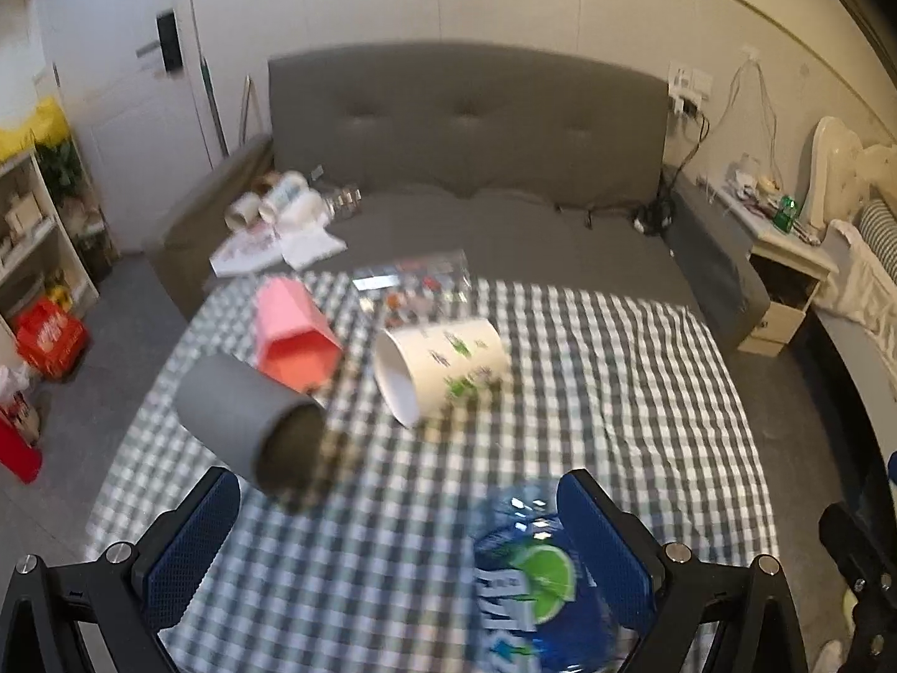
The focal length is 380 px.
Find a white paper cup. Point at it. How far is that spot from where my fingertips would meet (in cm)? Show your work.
Where the fingertips would meet: pixel (399, 462), depth ≈ 13.1 cm
White paper cup: pixel (425, 367), depth ≈ 24.6 cm
Forward = object depth − fingertip depth = 24.6 − 13.1 = 11.5 cm
Right of the fingertips ≈ 1.7 cm
Down from the fingertips ≈ -3.2 cm
Straight-line distance = √(forward² + right² + down²) = √(11.5² + 1.7² + (-3.2)²) = 12.1 cm
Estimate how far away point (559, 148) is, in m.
0.852
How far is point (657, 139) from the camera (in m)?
0.754
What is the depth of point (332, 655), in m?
0.177
